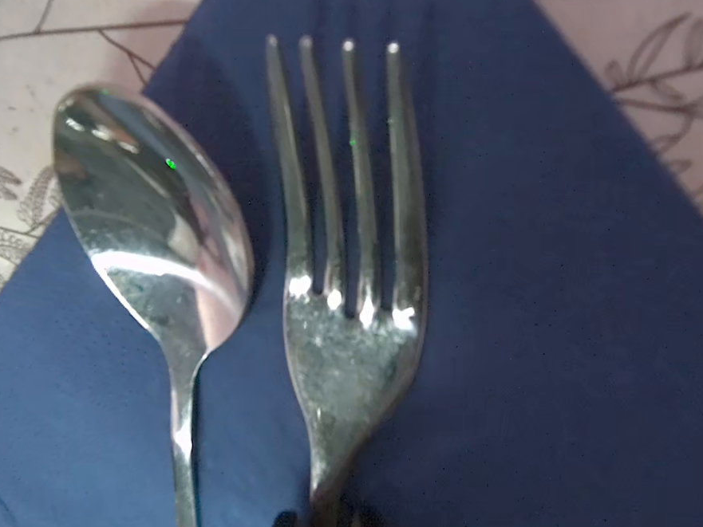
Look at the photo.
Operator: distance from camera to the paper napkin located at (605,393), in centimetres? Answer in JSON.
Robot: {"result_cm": 7}
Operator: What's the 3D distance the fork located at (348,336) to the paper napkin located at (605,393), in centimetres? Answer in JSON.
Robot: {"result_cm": 4}
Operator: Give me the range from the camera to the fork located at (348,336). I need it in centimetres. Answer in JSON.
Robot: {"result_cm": 8}
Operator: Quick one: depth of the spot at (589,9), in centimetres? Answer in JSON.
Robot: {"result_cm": 6}
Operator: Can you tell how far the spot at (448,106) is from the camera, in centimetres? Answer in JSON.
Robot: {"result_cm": 7}
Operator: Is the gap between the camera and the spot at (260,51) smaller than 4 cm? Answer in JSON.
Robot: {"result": false}
